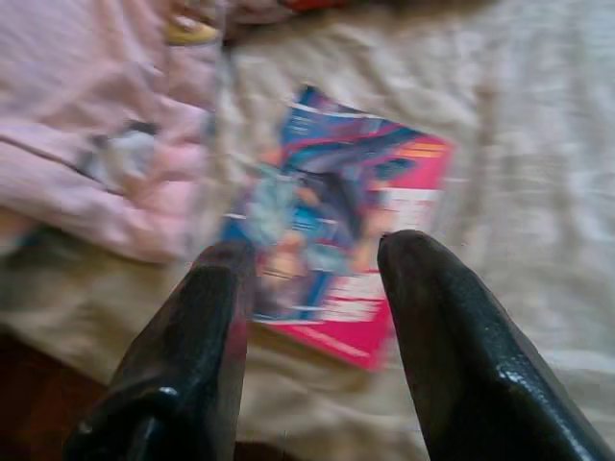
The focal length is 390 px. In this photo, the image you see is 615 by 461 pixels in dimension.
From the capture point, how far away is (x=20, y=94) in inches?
11.17

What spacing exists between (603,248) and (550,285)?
60 millimetres

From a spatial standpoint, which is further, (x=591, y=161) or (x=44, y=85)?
(x=591, y=161)

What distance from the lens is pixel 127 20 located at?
32.0 cm

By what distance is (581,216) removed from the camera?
0.319 m

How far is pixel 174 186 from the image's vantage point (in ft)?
1.009

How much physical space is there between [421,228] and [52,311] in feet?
0.994

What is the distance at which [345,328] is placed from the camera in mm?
275

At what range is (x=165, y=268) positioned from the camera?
0.294 meters

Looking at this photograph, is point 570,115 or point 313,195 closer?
point 313,195

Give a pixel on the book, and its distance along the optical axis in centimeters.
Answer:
(347, 220), 30.7 centimeters

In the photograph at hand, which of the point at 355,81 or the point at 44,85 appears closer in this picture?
the point at 44,85

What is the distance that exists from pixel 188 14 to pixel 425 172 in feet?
0.807

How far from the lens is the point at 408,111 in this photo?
36.0 centimetres

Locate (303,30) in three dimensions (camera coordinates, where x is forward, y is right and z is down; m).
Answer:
(0.397, -0.002, -0.204)

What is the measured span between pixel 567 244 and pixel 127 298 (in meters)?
0.352

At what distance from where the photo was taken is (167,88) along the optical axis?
329 mm

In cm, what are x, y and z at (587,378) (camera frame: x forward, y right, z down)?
(26.6, 19.7, 10.6)
